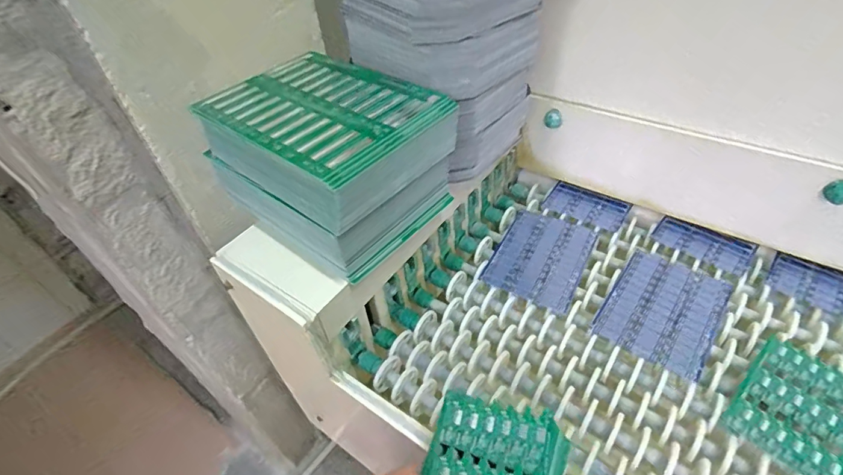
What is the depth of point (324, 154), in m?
0.407
